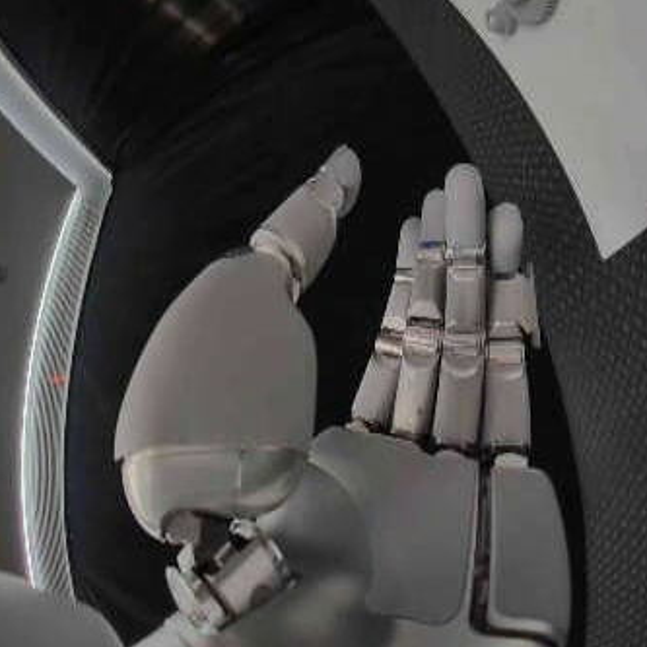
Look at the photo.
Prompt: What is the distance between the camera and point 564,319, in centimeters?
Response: 17.4 cm

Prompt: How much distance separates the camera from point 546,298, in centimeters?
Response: 19.7 cm

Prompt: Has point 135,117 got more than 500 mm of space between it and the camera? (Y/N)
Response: Y

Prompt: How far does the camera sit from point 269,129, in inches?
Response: 37.2 in

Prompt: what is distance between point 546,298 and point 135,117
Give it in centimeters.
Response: 189.8 cm

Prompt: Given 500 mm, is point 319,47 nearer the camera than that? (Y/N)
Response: N

